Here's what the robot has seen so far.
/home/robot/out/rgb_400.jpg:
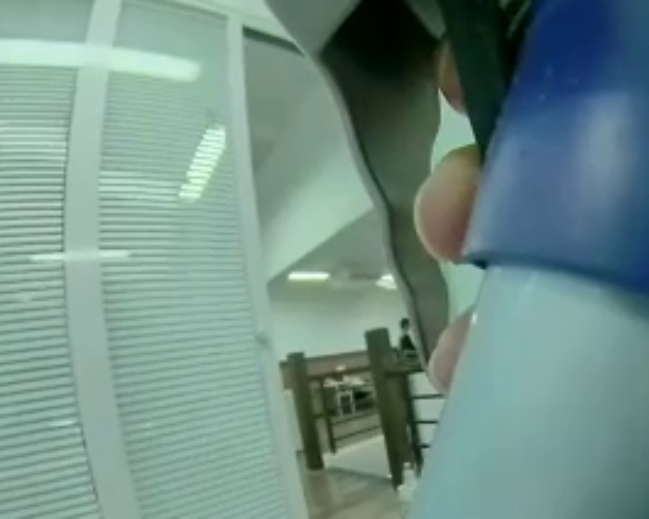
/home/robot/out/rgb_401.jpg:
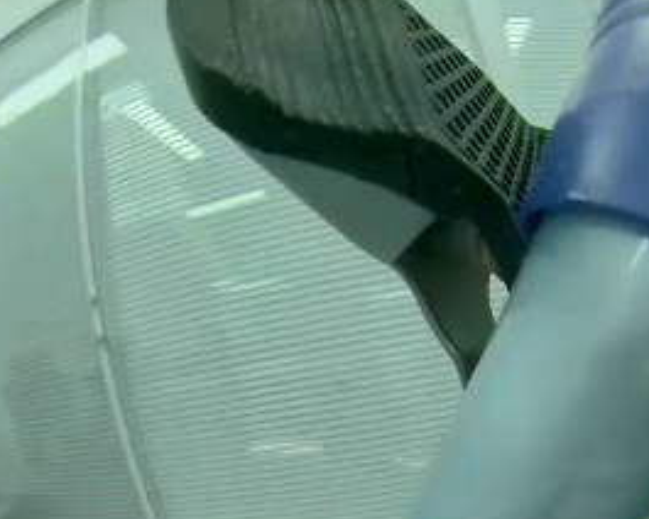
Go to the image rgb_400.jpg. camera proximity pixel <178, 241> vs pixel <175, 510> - pixel <175, 510>
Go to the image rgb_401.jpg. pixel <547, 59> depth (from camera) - 941 millimeters
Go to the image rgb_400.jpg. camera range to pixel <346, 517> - 2222 millimeters
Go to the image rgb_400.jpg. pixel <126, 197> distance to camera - 1011 millimeters
